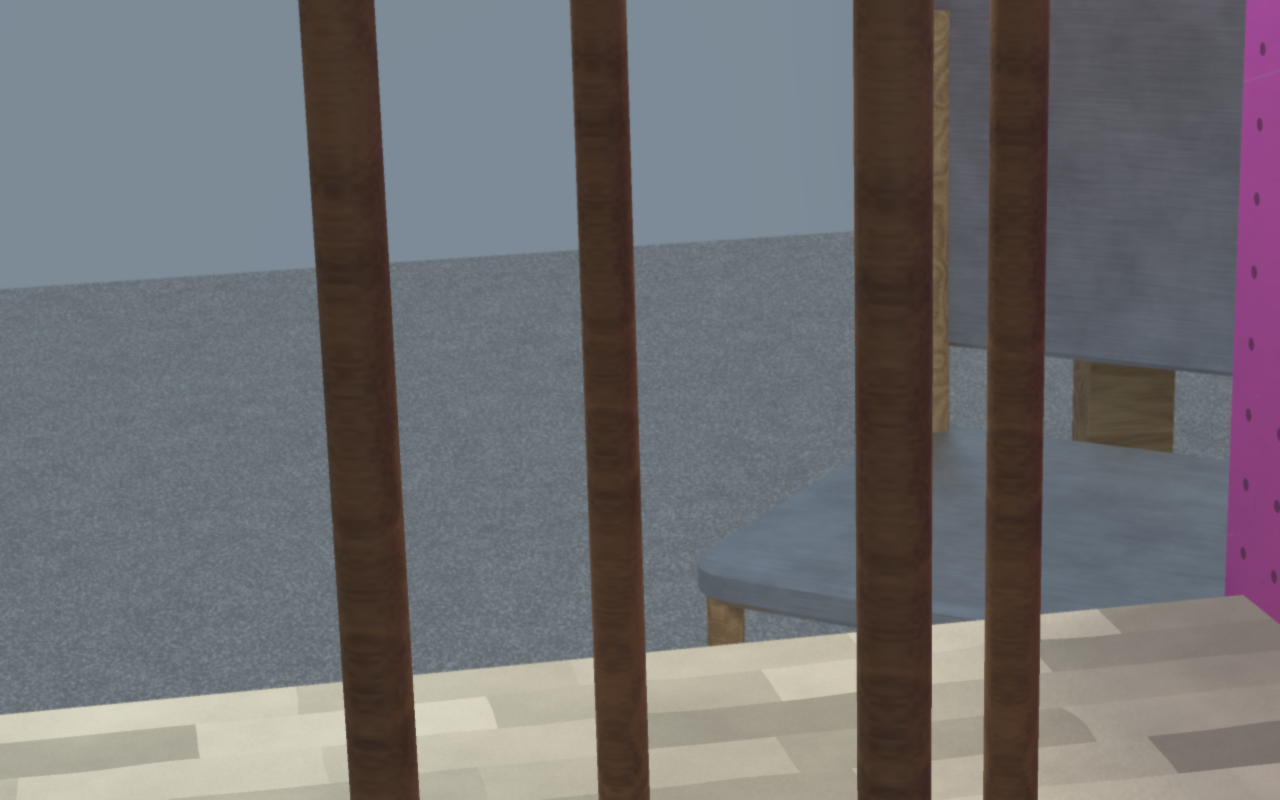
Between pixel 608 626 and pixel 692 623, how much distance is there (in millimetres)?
2586

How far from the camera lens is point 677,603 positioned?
307.8cm

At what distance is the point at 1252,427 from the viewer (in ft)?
2.209

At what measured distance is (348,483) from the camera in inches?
12.54

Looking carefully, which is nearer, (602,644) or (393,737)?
(393,737)

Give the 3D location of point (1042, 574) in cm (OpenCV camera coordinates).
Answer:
(28.9, 12.5, 179.3)

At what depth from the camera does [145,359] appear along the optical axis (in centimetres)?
432.1

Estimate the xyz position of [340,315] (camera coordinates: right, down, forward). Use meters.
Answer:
(-0.037, -0.011, 0.312)

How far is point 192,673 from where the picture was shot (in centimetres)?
290.0

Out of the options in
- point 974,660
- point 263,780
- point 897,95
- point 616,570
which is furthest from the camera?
point 974,660

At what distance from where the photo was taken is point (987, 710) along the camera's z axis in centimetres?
42.1

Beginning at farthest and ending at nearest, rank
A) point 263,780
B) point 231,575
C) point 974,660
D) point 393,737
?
point 231,575
point 974,660
point 263,780
point 393,737

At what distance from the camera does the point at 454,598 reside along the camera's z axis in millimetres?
3118

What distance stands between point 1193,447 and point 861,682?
11.248 feet

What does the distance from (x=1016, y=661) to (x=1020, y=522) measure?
2.4 centimetres

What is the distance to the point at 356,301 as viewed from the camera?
0.312 meters

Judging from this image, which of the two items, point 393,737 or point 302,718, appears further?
point 302,718

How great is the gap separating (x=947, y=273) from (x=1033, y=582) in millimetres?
1716

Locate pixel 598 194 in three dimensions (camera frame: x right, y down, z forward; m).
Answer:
(-0.007, -0.034, 0.414)

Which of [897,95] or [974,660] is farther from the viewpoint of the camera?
[974,660]

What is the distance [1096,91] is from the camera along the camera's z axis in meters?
2.007

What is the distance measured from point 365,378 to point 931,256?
73mm

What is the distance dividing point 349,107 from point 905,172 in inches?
2.72
